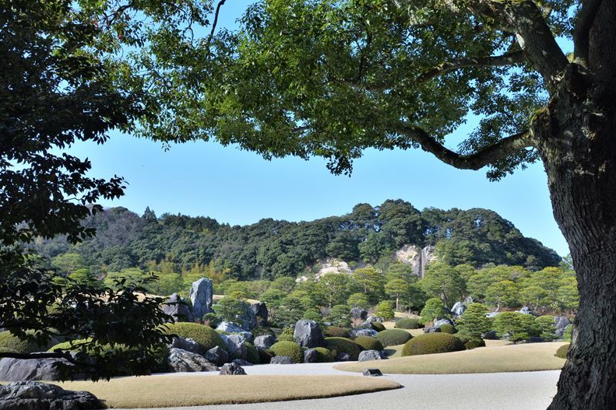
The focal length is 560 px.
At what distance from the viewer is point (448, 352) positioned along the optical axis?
1879 cm

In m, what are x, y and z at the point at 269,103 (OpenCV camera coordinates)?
(-0.48, -1.30, 7.20)

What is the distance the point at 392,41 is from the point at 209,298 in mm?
25330

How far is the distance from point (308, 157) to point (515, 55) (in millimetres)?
3573

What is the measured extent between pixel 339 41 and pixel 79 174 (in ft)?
12.6

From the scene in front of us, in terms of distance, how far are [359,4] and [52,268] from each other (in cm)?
405

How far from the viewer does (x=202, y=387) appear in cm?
1084

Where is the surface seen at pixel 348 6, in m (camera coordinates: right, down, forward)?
(0.45, -2.19, 6.22)

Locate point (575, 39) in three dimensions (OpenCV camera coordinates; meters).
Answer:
(2.89, -1.79, 5.95)

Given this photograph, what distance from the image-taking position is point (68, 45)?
492 cm

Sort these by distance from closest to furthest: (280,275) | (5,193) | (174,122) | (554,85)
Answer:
(5,193)
(554,85)
(174,122)
(280,275)

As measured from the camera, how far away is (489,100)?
9294 millimetres

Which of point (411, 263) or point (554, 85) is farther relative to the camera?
point (411, 263)

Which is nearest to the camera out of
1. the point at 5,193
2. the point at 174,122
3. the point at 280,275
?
the point at 5,193

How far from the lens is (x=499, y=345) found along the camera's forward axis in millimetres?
23724

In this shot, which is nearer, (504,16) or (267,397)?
(504,16)

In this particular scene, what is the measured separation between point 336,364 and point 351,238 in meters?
38.7

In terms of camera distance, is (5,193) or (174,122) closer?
(5,193)

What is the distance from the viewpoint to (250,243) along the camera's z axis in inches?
2025

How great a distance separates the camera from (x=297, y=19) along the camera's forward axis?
665cm

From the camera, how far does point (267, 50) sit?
6762 mm

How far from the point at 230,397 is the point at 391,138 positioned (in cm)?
530

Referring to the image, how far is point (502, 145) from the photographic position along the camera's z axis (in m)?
6.67
